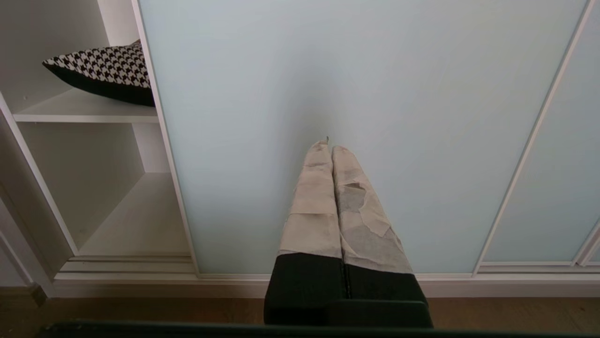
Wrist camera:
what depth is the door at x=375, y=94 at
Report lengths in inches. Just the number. 23.3
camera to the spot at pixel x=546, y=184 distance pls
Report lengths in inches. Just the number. 28.1
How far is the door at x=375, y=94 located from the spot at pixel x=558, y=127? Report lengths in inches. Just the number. 15.8
